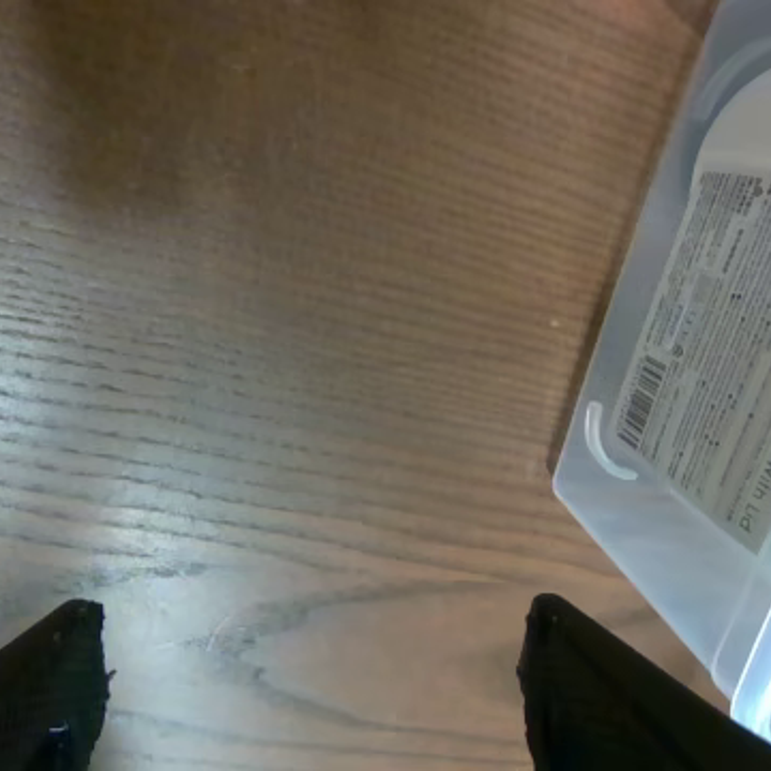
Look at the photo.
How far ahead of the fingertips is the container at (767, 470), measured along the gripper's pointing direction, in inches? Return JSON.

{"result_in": 2.1}

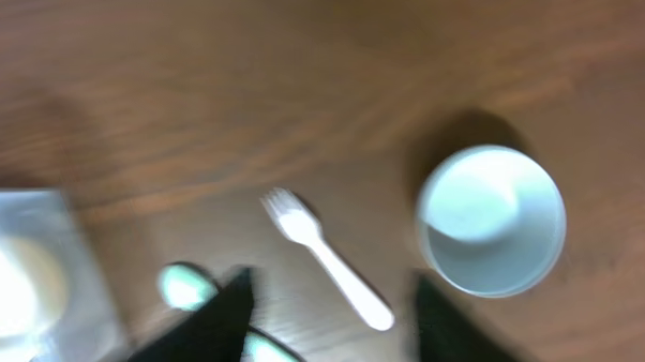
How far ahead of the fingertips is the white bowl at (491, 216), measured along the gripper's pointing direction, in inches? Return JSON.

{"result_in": 8.0}

